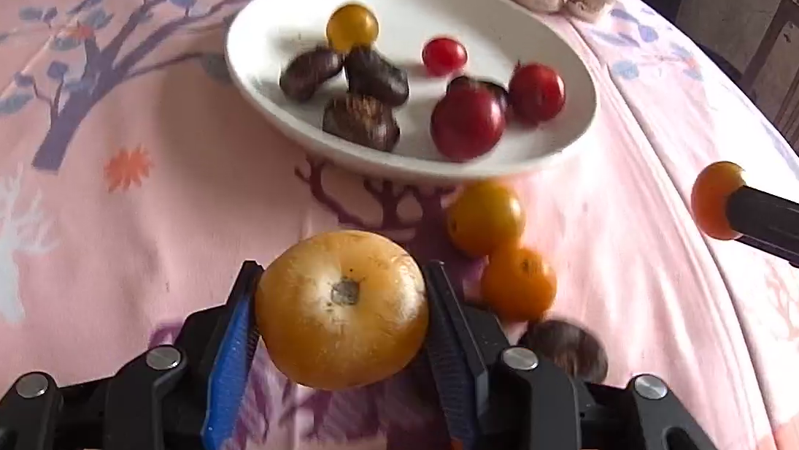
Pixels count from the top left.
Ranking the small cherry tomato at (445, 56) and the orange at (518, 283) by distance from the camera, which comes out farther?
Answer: The small cherry tomato.
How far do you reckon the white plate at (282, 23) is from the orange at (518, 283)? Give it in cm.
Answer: 25.4 cm.
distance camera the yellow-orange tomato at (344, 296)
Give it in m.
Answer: 0.098 m.
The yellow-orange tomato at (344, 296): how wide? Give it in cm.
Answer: 4.1 cm.
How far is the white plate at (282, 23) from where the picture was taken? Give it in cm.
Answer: 33.2 cm.
